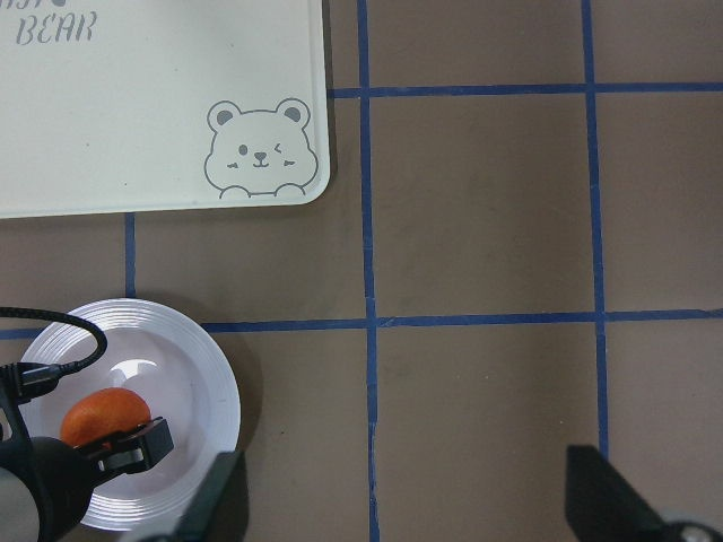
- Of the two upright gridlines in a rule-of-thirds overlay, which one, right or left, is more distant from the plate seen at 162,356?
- Right
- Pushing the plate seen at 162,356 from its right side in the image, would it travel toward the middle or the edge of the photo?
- The edge
